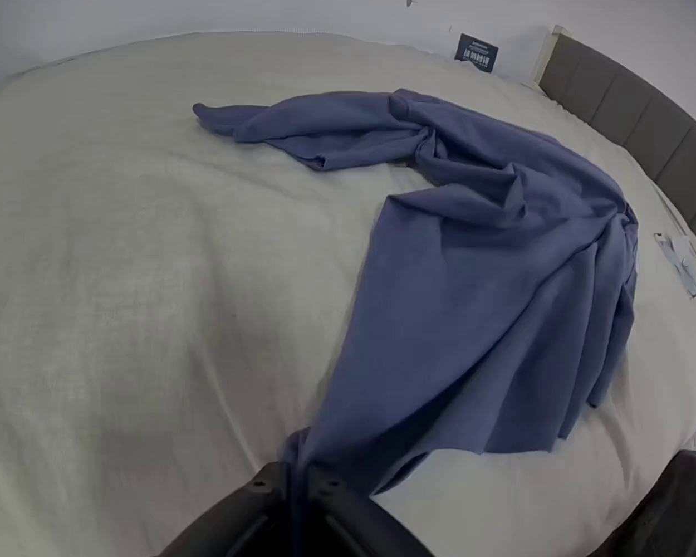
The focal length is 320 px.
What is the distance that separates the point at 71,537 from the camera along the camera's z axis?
61mm

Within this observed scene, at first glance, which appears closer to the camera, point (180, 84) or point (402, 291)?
point (402, 291)

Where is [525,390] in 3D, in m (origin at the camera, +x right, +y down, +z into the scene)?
(0.103, 0.058, 0.156)

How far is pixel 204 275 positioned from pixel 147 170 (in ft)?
0.388

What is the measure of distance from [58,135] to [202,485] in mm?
371

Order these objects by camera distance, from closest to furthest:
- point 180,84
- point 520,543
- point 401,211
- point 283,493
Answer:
point 283,493, point 520,543, point 401,211, point 180,84

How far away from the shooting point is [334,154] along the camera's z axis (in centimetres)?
23.7

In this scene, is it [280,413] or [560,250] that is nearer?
[280,413]

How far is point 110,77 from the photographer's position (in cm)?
33.9

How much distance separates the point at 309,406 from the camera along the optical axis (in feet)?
0.410

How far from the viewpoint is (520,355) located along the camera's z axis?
6.52 inches

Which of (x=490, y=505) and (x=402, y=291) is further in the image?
(x=402, y=291)

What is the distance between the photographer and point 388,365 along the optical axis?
5.62 inches

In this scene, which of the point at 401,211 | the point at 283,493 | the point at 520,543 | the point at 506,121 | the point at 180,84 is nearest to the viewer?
the point at 283,493

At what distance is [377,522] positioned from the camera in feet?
0.204

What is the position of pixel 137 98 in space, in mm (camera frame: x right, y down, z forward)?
(-232, -225, 281)

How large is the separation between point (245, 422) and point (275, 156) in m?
0.194

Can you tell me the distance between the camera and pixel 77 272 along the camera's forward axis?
13.4cm

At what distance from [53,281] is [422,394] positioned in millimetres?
209

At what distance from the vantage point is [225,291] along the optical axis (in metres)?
0.149

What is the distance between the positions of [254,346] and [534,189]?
287 millimetres

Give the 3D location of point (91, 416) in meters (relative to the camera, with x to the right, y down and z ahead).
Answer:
(-0.109, 0.056, 0.095)

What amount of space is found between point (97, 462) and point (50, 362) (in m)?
0.058
